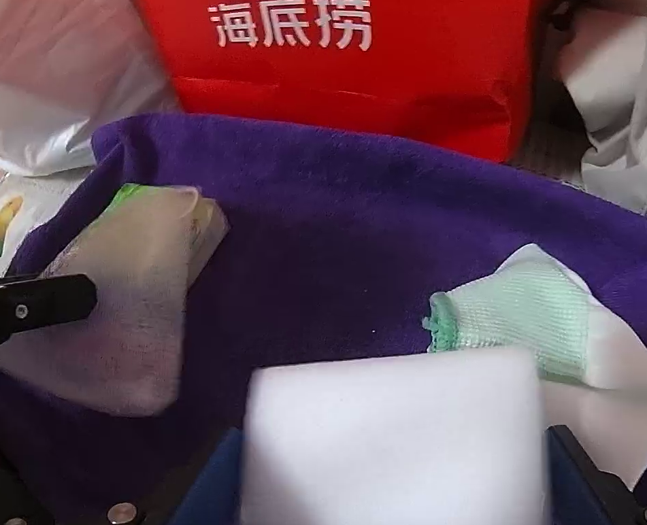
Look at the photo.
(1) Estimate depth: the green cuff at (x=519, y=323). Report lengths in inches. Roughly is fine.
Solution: Somewhere near 5 in.
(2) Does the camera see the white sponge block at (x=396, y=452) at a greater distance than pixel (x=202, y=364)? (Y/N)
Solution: N
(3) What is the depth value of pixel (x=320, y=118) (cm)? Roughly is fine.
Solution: Roughly 22 cm from the viewpoint.
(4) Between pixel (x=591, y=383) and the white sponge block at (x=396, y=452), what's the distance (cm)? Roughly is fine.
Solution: roughly 6 cm
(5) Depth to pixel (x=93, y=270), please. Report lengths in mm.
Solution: It's about 172 mm away.
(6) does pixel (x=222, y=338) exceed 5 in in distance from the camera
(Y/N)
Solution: Y
